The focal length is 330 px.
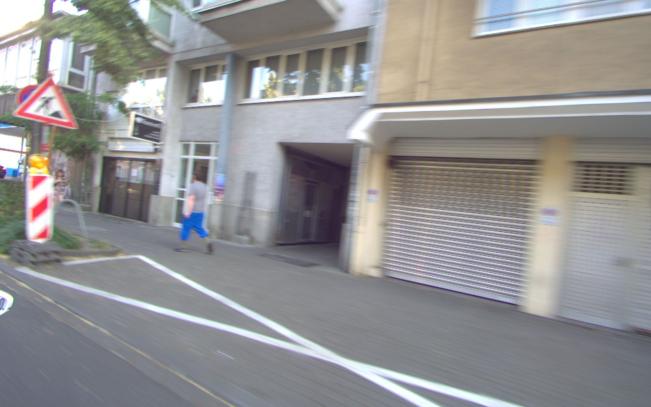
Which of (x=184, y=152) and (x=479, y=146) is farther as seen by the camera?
(x=184, y=152)

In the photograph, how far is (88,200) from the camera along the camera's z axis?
44.4ft

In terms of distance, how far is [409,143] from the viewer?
7.19 m

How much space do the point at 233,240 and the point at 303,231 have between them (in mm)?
2232

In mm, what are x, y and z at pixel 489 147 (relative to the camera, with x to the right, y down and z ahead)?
(3107, -1197, 6382)

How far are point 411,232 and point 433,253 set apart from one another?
2.03ft

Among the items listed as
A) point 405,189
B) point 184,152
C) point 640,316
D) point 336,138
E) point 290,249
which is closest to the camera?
point 640,316

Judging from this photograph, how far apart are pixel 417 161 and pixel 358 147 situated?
1.36m

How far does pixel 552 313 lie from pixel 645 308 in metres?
1.34

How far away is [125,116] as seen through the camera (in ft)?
40.5

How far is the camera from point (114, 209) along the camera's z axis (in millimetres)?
12877

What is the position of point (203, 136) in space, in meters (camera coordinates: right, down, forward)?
(-4.07, -2.42, 11.04)

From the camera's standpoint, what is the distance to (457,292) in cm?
678

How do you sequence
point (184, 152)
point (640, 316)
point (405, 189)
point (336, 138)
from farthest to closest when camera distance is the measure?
point (184, 152), point (336, 138), point (405, 189), point (640, 316)

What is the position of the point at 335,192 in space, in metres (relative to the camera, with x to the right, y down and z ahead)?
(0.37, -0.78, 13.80)

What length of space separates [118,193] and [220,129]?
5.82m

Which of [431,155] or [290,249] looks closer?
[431,155]

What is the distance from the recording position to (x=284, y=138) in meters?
9.29

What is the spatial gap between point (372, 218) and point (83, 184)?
40.9 ft

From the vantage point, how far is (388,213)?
7.61 m

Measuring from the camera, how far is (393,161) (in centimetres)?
733

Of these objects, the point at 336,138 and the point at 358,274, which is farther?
the point at 336,138

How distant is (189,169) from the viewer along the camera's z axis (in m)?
11.4
